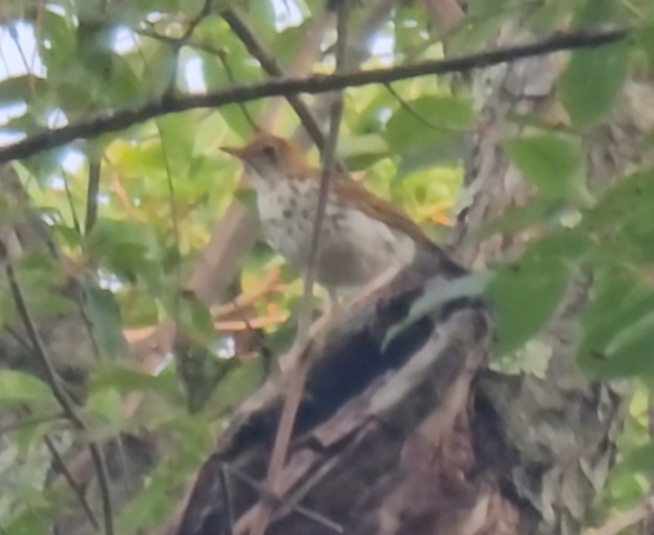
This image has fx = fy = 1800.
Which is at less depth: the spot at pixel column 1, row 179 or the bird?
=> The spot at pixel column 1, row 179.
Which is at less depth: the spot at pixel column 248, row 177 or the spot at pixel column 595, row 418?
=> The spot at pixel column 595, row 418.
how far away is the spot at pixel column 595, row 418 from the bird at pixel column 344, row 223
=> 35.0 centimetres.
I want to know how far the spot at pixel column 652, row 329 is from the camera.
=> 64.9 centimetres.
Could you tell me how far apart the spot at pixel column 1, row 179 and the spot at pixel column 652, row 329 really are?
=> 40.1 centimetres.
